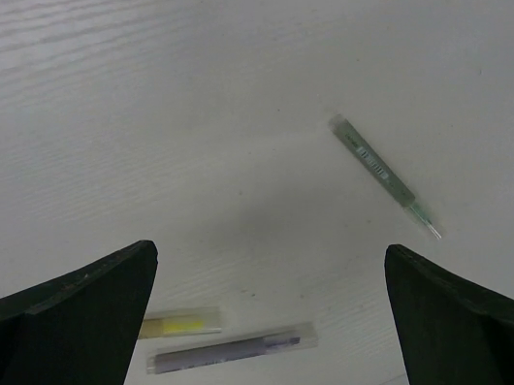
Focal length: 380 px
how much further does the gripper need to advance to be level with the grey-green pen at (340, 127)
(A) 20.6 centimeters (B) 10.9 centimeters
B
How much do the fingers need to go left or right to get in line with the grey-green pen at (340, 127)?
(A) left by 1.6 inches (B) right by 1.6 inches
B
